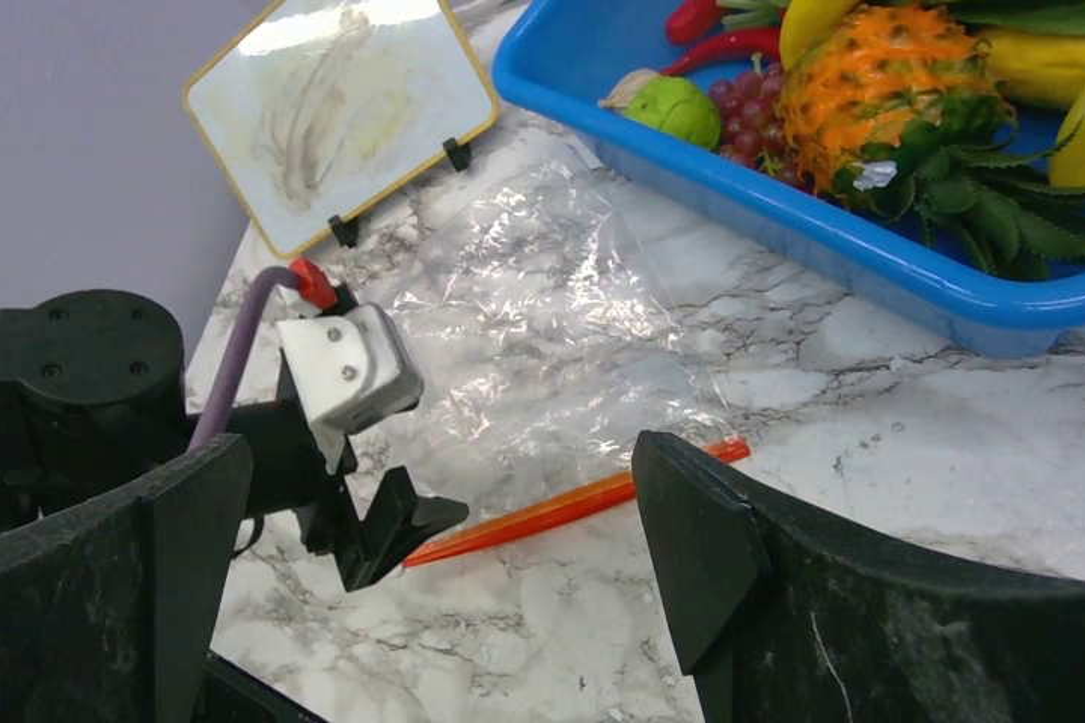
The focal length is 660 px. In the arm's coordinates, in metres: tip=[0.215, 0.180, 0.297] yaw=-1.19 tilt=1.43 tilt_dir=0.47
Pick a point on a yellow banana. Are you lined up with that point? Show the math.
Yellow banana: at (1042, 67)
Where the gripper would land, going straight down: (751, 615)
Offset right in the image ≈ 0.211 m
Offset up in the image ≈ 0.234 m
Image right, in the arm's axes = (cos(yaw), sin(yaw)) = (cos(-1.19), sin(-1.19)) = (0.372, -0.928)
Image up, in the arm's axes = (-sin(yaw), cos(yaw)) = (0.928, 0.372)
Move = offset right × image right + offset up × image up = 0.211 × (0.372, -0.928) + 0.234 × (0.928, 0.372) = (0.296, -0.109) m
New position = tip + move = (0.215, 0.180) + (0.296, -0.109) = (0.511, 0.071) m
Distance to move = √(0.296² + (-0.109)²) = 0.315 m
Lined up (within 0.02 m)? 0.315 ≥ 0.02, so no
